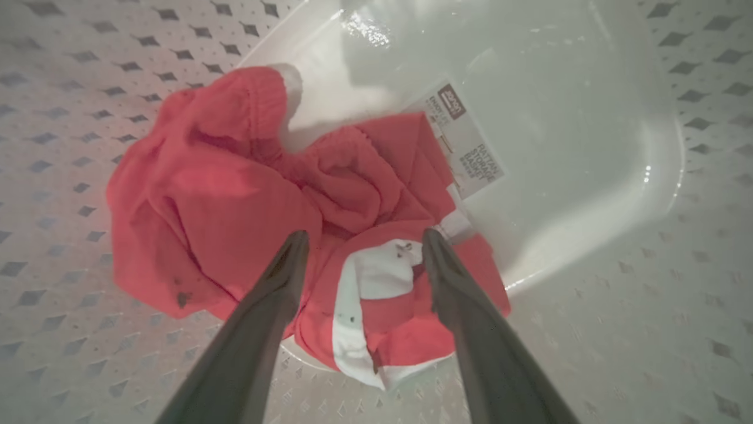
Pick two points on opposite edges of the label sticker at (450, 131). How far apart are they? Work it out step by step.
Actual size ≈ 6.2 cm
Opposite edges: (425, 93), (486, 185)
Size in the image = √((486 - 425)² + (185 - 93)²) = 110 px
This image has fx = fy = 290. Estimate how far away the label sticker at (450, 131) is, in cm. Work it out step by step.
Depth = focal length · actual size / size in the image = 290 · 6.2 / 110 = 16.3 cm
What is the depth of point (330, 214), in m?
0.152
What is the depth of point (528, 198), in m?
0.164
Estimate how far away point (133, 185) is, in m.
0.129
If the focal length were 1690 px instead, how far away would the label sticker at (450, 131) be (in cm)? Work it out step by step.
Depth = focal length · actual size / size in the image = 1690 · 6.2 / 110 = 95.3 cm
